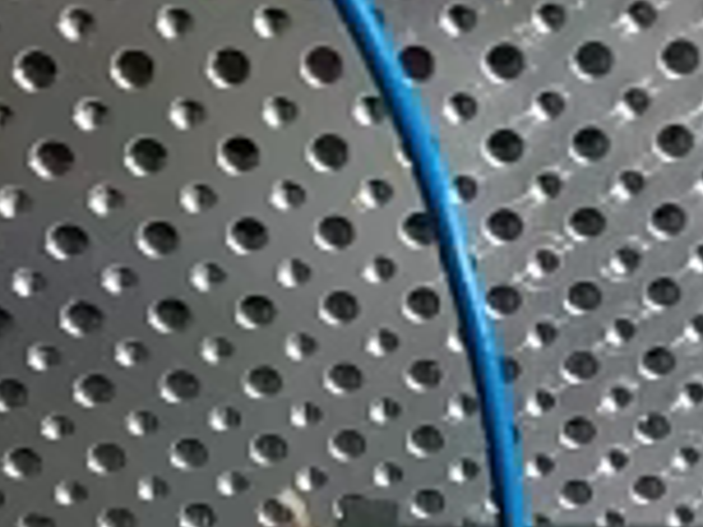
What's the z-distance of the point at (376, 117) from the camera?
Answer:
The depth at the point at (376, 117) is 12.8 inches.
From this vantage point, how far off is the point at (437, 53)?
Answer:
In camera coordinates, the point at (437, 53) has a depth of 12.3 inches.
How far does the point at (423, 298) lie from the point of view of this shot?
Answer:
Relative to the camera, the point at (423, 298) sits at a depth of 13.7 inches.
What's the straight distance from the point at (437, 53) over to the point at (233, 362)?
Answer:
Measured in 3D, the distance from the point at (437, 53) to the point at (233, 362) is 3.6 inches.
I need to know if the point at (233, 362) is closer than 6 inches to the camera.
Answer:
No.
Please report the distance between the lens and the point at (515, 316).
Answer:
The camera sees the point at (515, 316) at a depth of 13.5 inches.
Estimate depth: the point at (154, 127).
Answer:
The point at (154, 127) appears at a camera distance of 12.6 inches.
